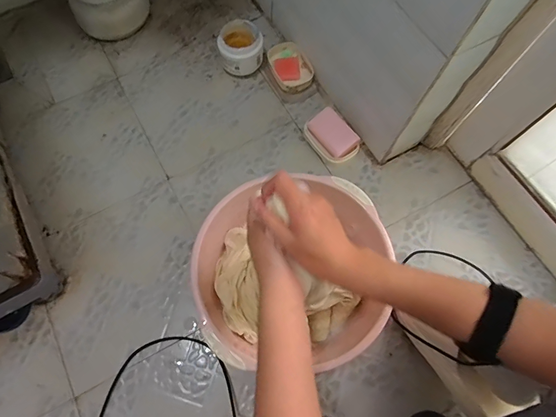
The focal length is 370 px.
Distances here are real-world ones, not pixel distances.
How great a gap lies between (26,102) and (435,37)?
2.844 feet

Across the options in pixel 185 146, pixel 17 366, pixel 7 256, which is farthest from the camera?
pixel 185 146

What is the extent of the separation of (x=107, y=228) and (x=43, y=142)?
269 millimetres

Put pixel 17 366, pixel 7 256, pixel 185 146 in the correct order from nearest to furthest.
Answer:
1. pixel 7 256
2. pixel 17 366
3. pixel 185 146

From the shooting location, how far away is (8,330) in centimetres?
64.3

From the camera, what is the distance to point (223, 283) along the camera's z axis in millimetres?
623

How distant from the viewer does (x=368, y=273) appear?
14.45 inches

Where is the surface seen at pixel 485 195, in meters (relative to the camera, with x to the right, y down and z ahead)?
(0.423, -0.026, 0.801)

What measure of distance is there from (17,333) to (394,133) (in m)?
0.798

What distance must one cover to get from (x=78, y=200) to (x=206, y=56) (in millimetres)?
463

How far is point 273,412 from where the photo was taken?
30.6cm

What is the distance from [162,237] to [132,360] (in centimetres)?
22.9

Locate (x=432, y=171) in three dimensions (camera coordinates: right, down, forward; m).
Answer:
(0.322, -0.078, 0.813)

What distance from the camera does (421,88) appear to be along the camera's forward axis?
2.001 ft

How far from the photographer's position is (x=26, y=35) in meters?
0.922

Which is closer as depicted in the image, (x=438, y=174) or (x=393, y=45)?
(x=393, y=45)

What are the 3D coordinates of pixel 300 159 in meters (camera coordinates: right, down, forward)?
(0.048, -0.108, 0.819)

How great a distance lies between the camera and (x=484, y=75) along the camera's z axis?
0.626 meters

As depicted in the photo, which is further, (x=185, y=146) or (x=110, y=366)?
(x=185, y=146)

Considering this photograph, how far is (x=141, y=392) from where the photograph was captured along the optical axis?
62.1 centimetres

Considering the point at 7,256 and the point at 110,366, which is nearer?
the point at 7,256

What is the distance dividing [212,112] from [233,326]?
482 millimetres

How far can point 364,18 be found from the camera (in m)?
0.643
